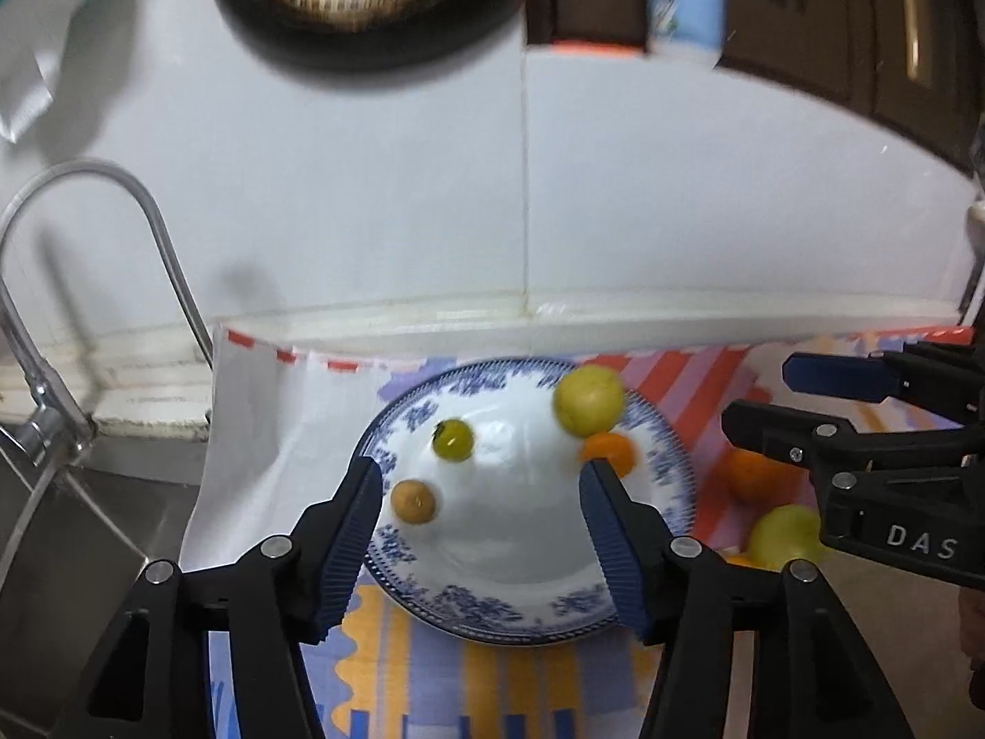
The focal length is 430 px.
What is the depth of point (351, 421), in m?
0.310
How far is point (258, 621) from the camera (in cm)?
5.3
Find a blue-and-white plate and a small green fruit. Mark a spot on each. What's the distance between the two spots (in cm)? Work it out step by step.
Blue-and-white plate: at (486, 614), depth ≈ 18.4 cm
Small green fruit: at (452, 439), depth ≈ 26.5 cm
Difference across the image ≈ 7.9 cm
Depth difference = 26.5 - 18.4 = 8.1 cm
Straight-line distance = √(difference across the image² + depth difference²) = √(7.9² + 8.1²) = 11.3 cm
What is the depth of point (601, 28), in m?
0.255
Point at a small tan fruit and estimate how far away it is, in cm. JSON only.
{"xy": [416, 500], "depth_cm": 23.0}
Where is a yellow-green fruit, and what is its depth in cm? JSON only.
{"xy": [588, 401], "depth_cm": 26.0}
